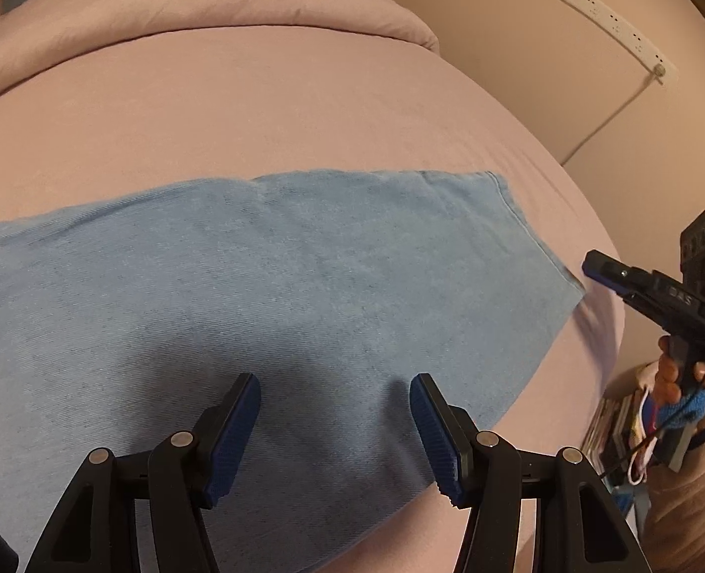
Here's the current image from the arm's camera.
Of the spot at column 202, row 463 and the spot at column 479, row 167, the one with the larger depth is the spot at column 479, row 167.
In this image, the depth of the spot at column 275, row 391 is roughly 0.111 m.
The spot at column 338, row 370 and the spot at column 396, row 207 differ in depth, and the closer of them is the spot at column 338, row 370.
